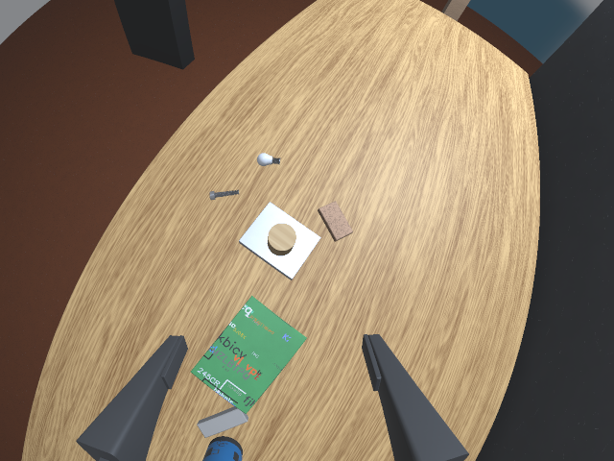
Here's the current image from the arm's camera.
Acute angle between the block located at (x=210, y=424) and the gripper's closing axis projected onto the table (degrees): 25
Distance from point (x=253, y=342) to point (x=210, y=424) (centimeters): 14
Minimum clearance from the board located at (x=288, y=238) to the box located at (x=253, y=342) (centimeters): 5
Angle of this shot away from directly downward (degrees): 19
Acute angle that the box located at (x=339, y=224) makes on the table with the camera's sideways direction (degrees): 62
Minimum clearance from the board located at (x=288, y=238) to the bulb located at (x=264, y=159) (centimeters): 6
